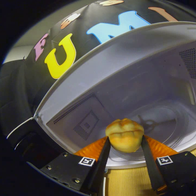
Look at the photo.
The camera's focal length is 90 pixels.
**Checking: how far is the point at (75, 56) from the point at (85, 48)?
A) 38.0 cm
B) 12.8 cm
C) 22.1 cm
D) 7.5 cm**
D

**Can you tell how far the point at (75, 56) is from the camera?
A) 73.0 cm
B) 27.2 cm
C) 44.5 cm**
C

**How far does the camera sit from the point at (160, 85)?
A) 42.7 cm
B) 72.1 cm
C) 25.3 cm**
C

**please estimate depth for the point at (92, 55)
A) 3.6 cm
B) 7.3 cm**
B

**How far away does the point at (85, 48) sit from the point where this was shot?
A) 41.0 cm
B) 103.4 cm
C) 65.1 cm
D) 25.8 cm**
A

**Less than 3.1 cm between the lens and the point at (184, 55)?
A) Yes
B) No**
B

